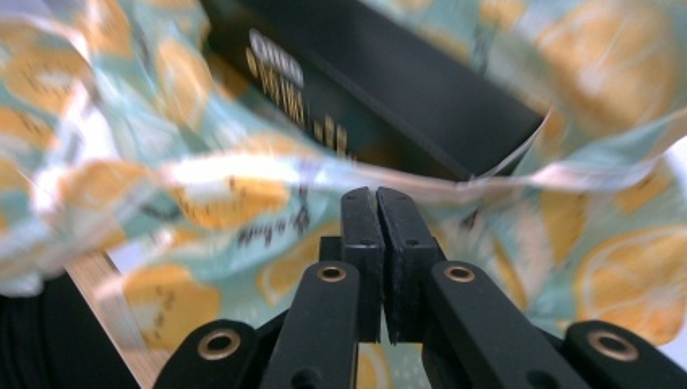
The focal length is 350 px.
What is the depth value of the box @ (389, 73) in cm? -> 13.6
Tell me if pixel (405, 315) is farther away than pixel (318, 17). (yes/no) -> no
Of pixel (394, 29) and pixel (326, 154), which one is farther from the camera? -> pixel (326, 154)
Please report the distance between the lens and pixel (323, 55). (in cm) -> 14.1
